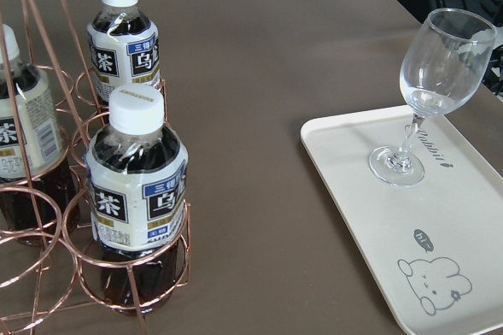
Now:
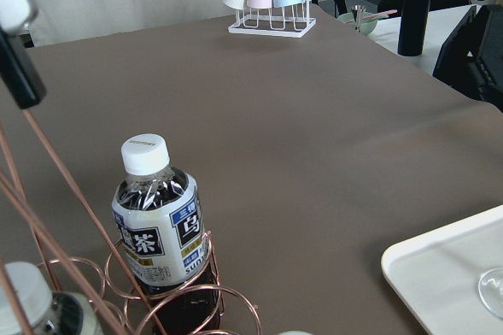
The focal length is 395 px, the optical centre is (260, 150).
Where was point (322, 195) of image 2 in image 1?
[269, 79]
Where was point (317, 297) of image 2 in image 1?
[245, 147]
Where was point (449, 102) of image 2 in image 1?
[401, 24]
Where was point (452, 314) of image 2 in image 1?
[344, 170]
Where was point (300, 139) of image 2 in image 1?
[262, 33]
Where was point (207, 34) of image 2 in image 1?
out of view
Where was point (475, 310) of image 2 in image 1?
[362, 170]
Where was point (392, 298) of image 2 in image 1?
[303, 155]
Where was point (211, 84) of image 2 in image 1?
out of view
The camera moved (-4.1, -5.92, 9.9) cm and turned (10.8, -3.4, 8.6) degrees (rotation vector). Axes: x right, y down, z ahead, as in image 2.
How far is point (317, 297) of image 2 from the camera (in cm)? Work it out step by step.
In image 1: (245, 147)
Lens distortion: small
Corrected for the turn = (245, 147) rotated by (-10.8, 3.4, -8.6) degrees = (274, 223)
Parallax in y = 223 - 297 = -74 px
Pixels from centre = 223 - 150 = 73 px
Depth = (focal length * move down - pixels from centre * move ahead) / parallax = (395 * (-5.92) - 73 * 9.9) / (-74) = (-2338.4 - 722.7) / (-74) = -3061.1 / (-74) = 41.4 cm
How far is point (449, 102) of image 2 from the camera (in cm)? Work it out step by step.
In image 1: (401, 24)
Lens distortion: small
Corrected for the turn = (401, 24) rotated by (-10.8, 3.4, -8.6) degrees = (406, 80)
Parallax in x = 406 - 449 = -43 px
Pixels from centre = 406 - 260 = 146 px
Depth = (focal length * move right - pixels from centre * move ahead) / parallax = (395 * (-4.1) - 146 * 9.9) / (-43) = (-1619.5 - 1445.4) / (-43) = -3064.9 / (-43) = 71.3 cm
